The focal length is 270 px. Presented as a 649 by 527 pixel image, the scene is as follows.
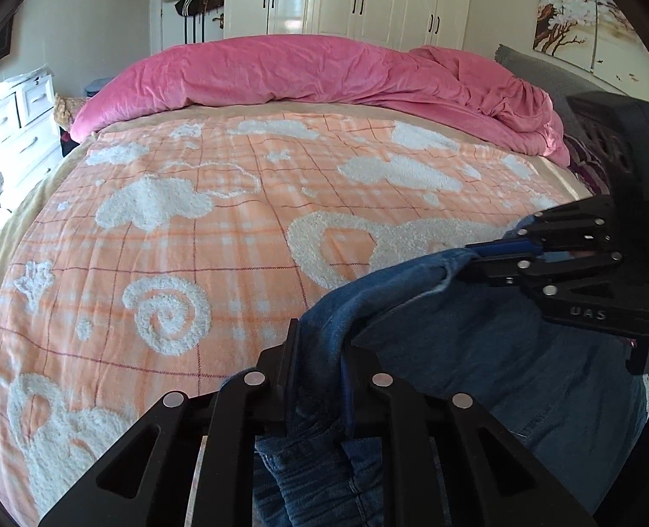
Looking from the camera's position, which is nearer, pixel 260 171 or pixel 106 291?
pixel 106 291

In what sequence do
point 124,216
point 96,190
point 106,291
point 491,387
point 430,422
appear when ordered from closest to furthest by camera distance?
point 430,422 → point 491,387 → point 106,291 → point 124,216 → point 96,190

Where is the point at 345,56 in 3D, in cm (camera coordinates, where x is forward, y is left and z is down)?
(54.6, -6.0, -55.5)

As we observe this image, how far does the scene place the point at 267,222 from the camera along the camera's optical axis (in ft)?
0.75

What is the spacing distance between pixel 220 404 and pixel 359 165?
327mm

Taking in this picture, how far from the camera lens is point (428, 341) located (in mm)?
142

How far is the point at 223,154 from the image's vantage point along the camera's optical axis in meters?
0.32

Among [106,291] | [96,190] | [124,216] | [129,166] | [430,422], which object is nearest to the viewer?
[430,422]

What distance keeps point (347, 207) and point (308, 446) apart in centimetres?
21.8

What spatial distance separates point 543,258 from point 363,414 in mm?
138

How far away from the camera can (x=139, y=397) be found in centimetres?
11.4

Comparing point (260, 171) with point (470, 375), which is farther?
point (260, 171)

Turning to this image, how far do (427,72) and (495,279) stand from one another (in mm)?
773

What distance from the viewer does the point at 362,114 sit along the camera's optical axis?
1.810ft

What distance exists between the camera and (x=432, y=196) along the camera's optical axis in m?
0.30

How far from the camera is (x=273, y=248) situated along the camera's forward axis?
0.21 m

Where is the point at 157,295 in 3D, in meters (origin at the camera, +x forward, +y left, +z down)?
(0.164, 0.121, 0.024)

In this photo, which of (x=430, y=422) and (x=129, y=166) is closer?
(x=430, y=422)

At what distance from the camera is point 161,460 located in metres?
0.04

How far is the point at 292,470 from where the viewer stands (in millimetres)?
87

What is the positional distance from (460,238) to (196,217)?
0.27m

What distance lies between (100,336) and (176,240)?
0.344ft

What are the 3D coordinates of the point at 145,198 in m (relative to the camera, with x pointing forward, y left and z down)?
(0.231, 0.193, -0.070)
